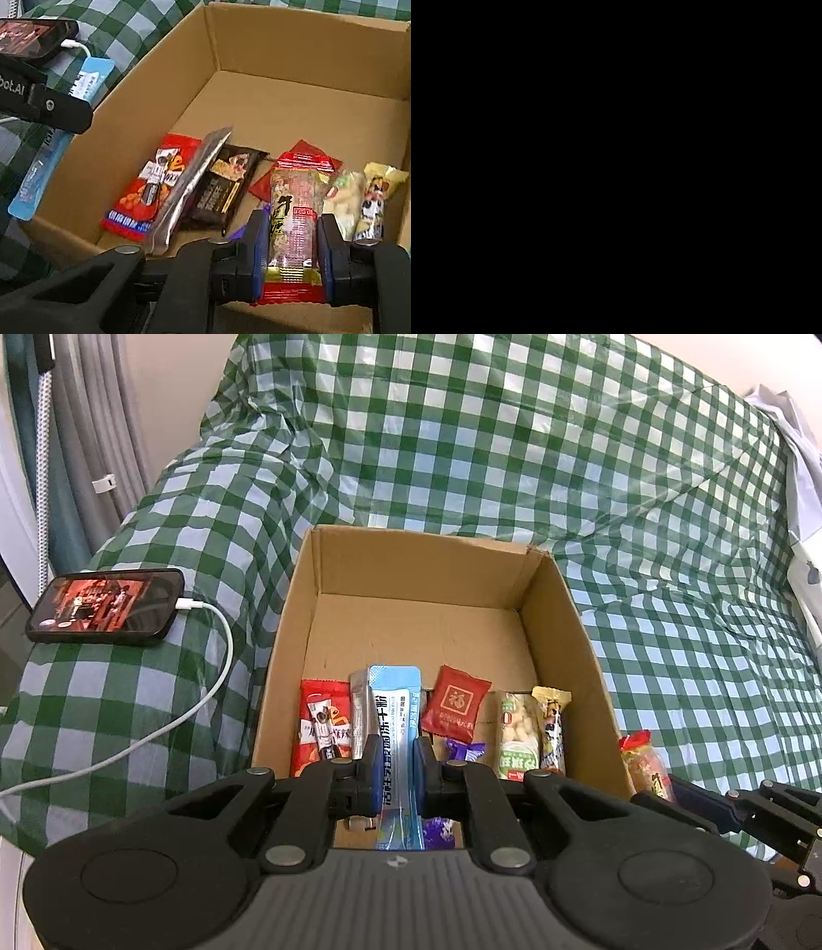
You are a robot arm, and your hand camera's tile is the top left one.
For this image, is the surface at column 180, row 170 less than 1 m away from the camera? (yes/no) yes
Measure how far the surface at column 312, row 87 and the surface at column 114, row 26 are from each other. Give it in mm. 254 mm
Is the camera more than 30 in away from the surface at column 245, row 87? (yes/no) no
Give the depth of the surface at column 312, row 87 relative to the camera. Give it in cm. 50 cm
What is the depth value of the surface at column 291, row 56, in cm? 49 cm
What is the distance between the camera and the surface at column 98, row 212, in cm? 40 cm
